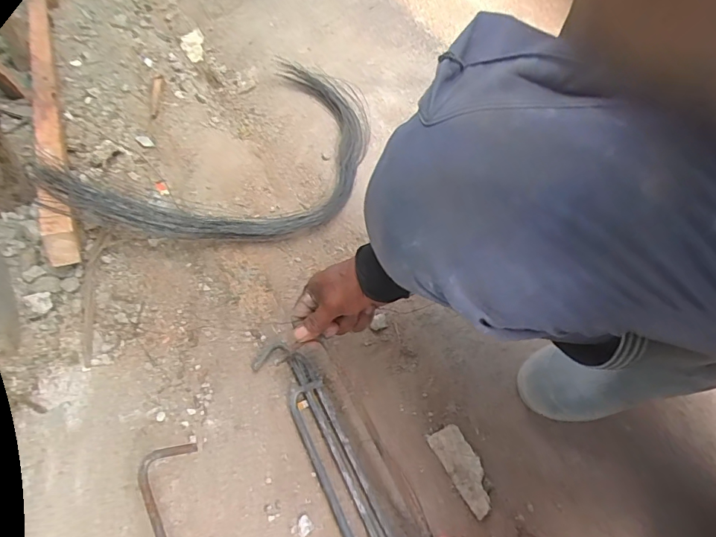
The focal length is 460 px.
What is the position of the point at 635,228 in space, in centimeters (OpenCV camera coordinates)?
(13.9, -2.0, 23.0)

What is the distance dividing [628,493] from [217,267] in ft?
1.940

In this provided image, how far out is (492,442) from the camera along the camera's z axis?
538mm

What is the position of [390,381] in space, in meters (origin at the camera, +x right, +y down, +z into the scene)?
(0.043, 0.148, 0.595)

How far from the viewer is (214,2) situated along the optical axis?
1129 millimetres

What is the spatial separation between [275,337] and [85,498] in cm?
26.6

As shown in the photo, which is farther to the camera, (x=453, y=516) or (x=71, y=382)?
(x=71, y=382)

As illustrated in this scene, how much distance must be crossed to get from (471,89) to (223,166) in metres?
0.636

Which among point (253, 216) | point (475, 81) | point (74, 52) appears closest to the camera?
point (475, 81)

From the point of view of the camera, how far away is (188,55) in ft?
3.488

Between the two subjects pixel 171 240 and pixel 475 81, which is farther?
pixel 171 240

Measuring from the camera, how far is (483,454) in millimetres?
530

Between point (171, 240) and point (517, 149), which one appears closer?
point (517, 149)

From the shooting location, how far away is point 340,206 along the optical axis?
742 millimetres

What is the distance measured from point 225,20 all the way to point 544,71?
3.495ft

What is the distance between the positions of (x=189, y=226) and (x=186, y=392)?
237 millimetres

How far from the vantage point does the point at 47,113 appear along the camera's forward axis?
0.737m

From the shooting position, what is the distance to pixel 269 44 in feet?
3.360

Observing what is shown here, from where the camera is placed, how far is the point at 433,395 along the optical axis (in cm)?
58.3

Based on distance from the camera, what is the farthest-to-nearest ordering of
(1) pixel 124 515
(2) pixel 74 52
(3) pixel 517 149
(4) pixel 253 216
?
1. (2) pixel 74 52
2. (4) pixel 253 216
3. (1) pixel 124 515
4. (3) pixel 517 149

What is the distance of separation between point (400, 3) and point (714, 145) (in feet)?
3.516

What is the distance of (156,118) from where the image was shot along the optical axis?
856 millimetres

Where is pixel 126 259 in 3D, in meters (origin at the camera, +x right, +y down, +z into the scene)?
(-0.337, -0.013, 0.664)
